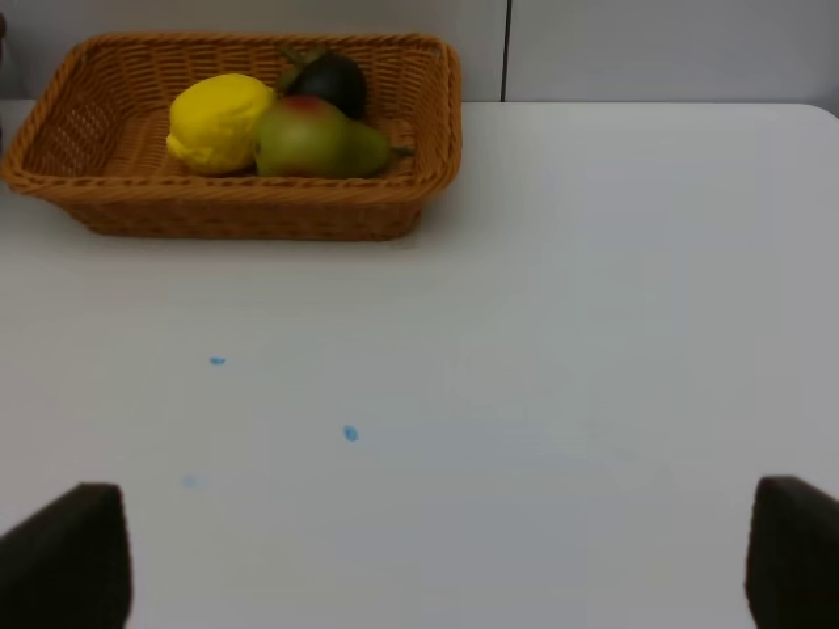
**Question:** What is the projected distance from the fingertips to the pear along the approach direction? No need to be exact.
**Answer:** 42 centimeters

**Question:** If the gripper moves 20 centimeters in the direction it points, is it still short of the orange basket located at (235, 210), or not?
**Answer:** yes

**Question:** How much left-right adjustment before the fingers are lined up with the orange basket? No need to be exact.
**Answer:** 12 centimeters to the left

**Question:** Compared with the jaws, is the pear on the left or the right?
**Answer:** left

